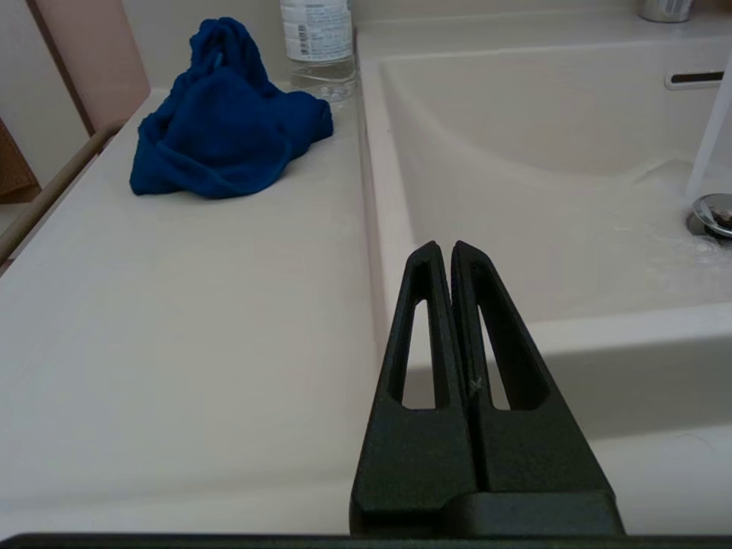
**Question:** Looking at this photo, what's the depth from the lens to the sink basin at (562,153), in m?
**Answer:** Approx. 0.453 meters.

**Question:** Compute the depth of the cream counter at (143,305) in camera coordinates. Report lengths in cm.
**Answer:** Approx. 27.8 centimeters.

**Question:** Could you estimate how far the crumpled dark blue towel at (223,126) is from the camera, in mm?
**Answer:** Approx. 356 millimeters.

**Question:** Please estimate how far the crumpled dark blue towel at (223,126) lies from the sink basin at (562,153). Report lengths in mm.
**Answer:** Approx. 298 millimeters.

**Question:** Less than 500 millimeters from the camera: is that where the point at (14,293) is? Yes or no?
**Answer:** Yes.

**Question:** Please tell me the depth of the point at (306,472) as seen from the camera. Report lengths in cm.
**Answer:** Approx. 19.5 centimeters.

